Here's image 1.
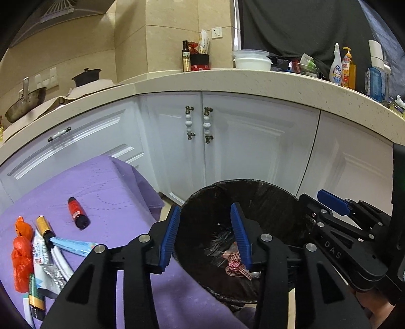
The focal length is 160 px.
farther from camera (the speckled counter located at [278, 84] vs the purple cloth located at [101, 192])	The speckled counter.
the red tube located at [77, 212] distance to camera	159 mm.
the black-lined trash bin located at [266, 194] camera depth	343 mm.
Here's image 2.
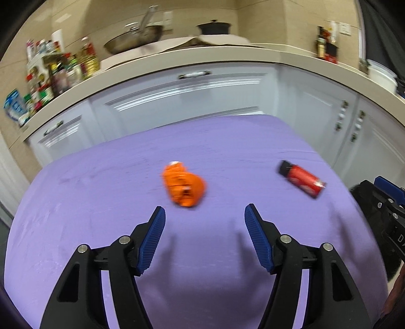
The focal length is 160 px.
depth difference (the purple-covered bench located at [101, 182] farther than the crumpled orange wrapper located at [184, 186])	64 mm.
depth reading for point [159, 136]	311 mm.
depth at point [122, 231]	161 mm.
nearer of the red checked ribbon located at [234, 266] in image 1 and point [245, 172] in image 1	The red checked ribbon located at [234, 266] in image 1.
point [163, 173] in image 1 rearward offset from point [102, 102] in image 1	336 mm.
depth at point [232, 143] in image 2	267 mm.
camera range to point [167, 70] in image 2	443 mm.
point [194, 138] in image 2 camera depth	288 mm.
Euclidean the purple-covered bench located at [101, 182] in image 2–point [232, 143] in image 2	242 mm.
